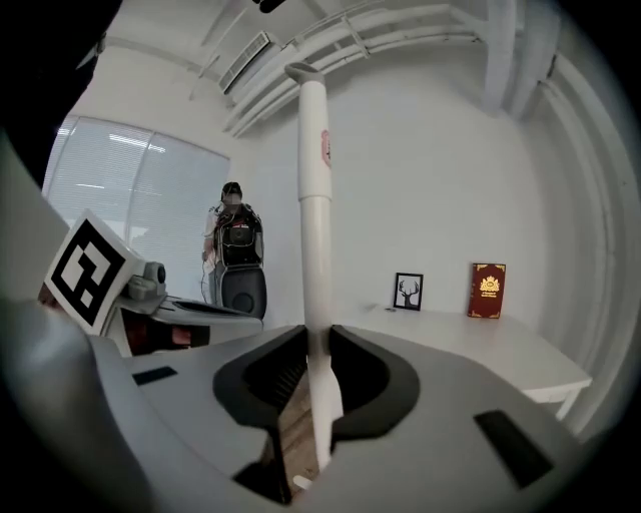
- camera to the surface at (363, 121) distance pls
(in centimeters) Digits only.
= 94.6
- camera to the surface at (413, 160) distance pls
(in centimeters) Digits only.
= 75.7
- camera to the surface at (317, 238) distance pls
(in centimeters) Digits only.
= 10.1
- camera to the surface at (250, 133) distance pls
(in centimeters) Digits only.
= 190.8
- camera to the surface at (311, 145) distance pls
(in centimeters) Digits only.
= 9.8
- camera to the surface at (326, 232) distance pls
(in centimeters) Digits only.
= 10.2
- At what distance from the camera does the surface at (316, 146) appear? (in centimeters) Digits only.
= 9.8
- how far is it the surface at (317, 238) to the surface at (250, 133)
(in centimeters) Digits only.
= 283.2
